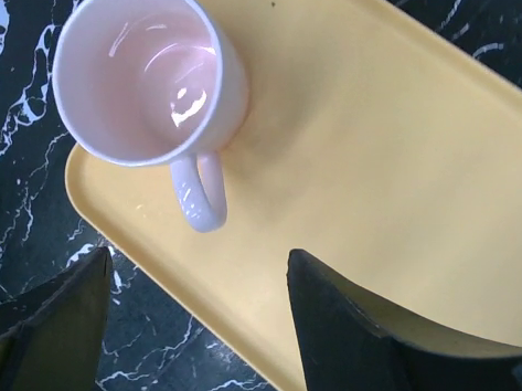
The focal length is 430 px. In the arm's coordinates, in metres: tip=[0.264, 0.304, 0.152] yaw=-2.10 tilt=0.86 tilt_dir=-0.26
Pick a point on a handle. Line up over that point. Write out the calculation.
Handle: at (200, 191)
Spot straight below the gripper: (263, 222)
Error right in the picture ~ -0.018 m
Error up in the picture ~ 0.022 m
Picture right, in the arm's axes = (cos(yaw), sin(yaw)) = (cos(-2.10), sin(-2.10)) = (-0.505, -0.863)
Picture up, in the arm's axes = (-sin(yaw), cos(yaw)) = (0.863, -0.505)
Move = error right * picture right + error up * picture up = -0.018 * (-0.505, -0.863) + 0.022 * (0.863, -0.505) = (0.028, 0.004) m
Goal = tip + move = (0.264, 0.304) + (0.028, 0.004) = (0.292, 0.308) m
Distance to move = sqrt(0.028**2 + 0.004**2) = 0.028 m
Lined up before the move (within 0.02 m)? 0.028 >= 0.02, so no
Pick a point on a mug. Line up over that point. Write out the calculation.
Mug: at (150, 82)
Spot straight below the gripper: (263, 222)
Error right in the picture ~ -0.073 m
Error up in the picture ~ 0.093 m
Picture right, in the arm's axes = (cos(yaw), sin(yaw)) = (cos(-2.10), sin(-2.10)) = (-0.505, -0.863)
Picture up, in the arm's axes = (-sin(yaw), cos(yaw)) = (0.863, -0.505)
Move = error right * picture right + error up * picture up = -0.073 * (-0.505, -0.863) + 0.093 * (0.863, -0.505) = (0.117, 0.016) m
Goal = tip + move = (0.264, 0.304) + (0.117, 0.016) = (0.381, 0.320) m
Distance to move = sqrt(0.117**2 + 0.016**2) = 0.118 m
Lined up before the move (within 0.02 m)? 0.118 >= 0.02, so no
